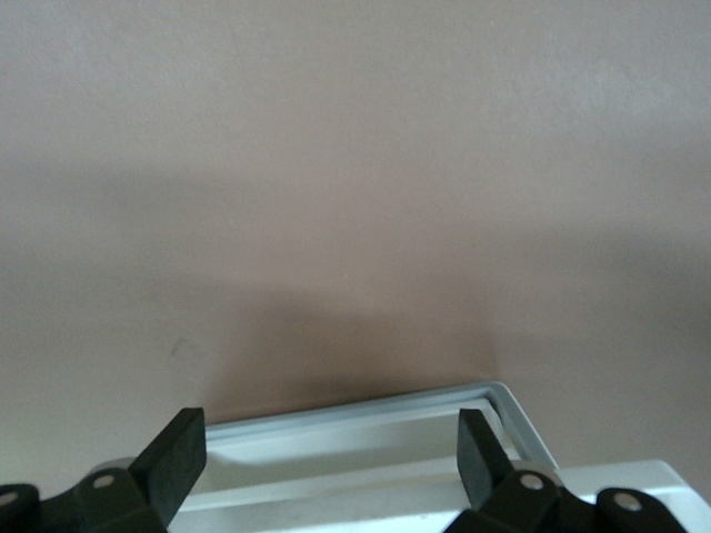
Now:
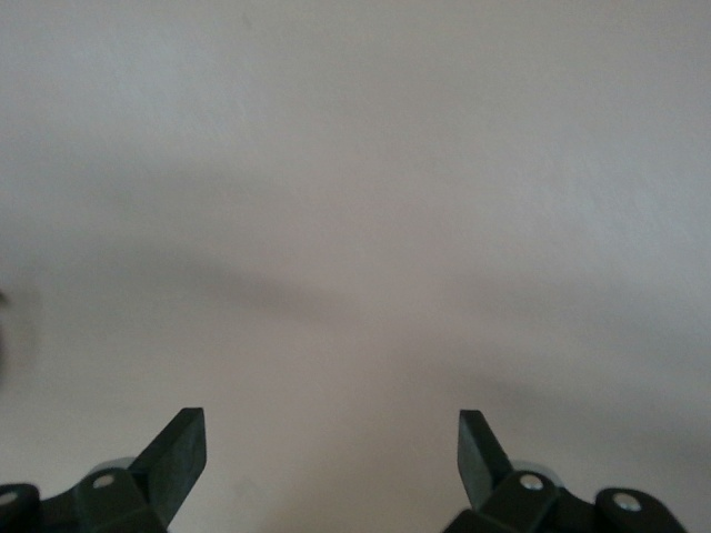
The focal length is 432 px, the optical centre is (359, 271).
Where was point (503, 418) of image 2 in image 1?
[433, 222]
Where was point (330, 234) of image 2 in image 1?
[202, 35]
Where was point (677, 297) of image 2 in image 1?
[601, 44]
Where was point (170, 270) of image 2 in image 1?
[37, 112]
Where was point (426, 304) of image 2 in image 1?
[324, 102]
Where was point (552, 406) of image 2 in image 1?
[483, 200]
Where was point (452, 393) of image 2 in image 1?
[373, 203]
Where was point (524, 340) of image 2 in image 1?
[440, 126]
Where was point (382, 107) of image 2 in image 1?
out of view
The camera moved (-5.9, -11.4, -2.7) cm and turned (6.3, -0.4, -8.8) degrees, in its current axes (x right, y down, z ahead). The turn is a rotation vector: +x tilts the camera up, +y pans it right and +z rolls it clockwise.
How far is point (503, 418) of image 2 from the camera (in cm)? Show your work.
Same point in image 1: (433, 222)
Lens distortion: small
Corrected for the turn = (433, 222) rotated by (-6.3, 0.4, 8.8) degrees = (439, 282)
Disparity in y = 282 - 418 = -136 px
Pixels from centre = 282 - 271 = 11 px
Depth = (focal length * move down - pixels from centre * move ahead) / disparity = (432 * (-11.4) - 11 * (-2.7)) / (-136) = (-4924.8 - (-29.7)) / (-136) = -4895.1 / (-136) = 36.0 cm
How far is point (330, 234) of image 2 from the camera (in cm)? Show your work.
Same point in image 1: (202, 35)
Lens distortion: small
Corrected for the turn = (202, 35) rotated by (-6.3, 0.4, 8.8) degrees = (246, 74)
Disparity in y = 74 - 234 = -160 px
Pixels from centre = 74 - 271 = -197 px
Depth = (focal length * move down - pixels from centre * move ahead) / disparity = (432 * (-11.4) - (-197) * (-2.7)) / (-160) = (-4924.8 - 531.9) / (-160) = -5456.7 / (-160) = 34.1 cm
